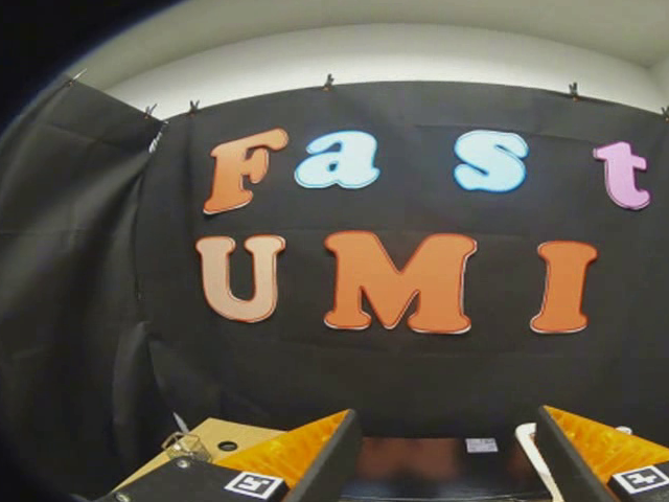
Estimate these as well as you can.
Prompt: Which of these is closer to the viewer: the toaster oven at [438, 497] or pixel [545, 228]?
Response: the toaster oven at [438, 497]

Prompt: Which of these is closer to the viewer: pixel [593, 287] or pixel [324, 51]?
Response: pixel [593, 287]

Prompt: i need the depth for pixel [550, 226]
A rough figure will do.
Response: ~34 inches

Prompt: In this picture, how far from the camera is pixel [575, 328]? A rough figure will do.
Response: ~31 inches

